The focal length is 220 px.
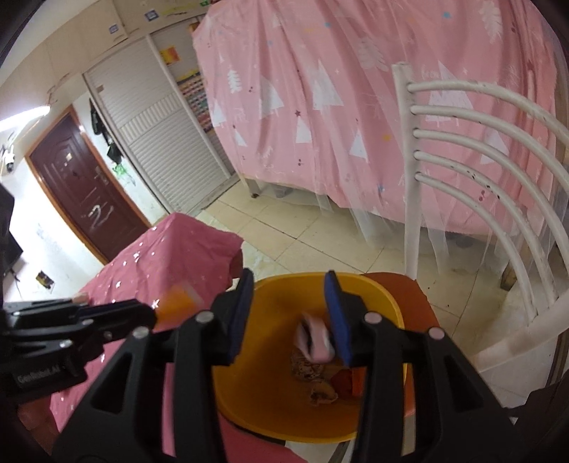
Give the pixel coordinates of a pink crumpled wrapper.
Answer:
(315, 338)

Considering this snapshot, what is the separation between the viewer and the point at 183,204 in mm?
2074

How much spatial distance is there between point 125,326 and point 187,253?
0.734 ft

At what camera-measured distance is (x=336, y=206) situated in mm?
1268

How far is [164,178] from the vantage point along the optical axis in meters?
1.87

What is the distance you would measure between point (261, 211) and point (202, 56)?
1.33 m

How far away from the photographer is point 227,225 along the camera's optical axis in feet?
5.84

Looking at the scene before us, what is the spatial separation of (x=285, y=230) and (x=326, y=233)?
295 mm

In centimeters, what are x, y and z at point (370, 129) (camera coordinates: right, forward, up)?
(30.4, 72.5, 35.5)

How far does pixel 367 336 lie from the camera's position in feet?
0.23

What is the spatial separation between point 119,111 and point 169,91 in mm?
531

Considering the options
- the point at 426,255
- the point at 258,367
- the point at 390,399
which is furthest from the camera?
the point at 426,255

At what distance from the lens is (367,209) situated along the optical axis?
2.999 feet

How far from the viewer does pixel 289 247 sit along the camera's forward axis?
4.265ft

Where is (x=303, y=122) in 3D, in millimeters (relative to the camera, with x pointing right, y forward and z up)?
(70, 985, 496)

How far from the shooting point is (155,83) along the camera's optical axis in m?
1.48

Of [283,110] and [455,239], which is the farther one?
[283,110]

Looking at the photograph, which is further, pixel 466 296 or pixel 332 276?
pixel 466 296
